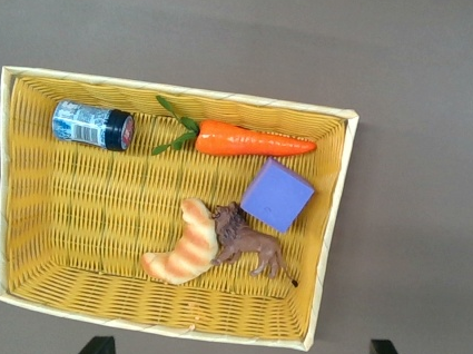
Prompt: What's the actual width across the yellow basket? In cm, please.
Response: Edge to edge, the yellow basket spans 38.5 cm.

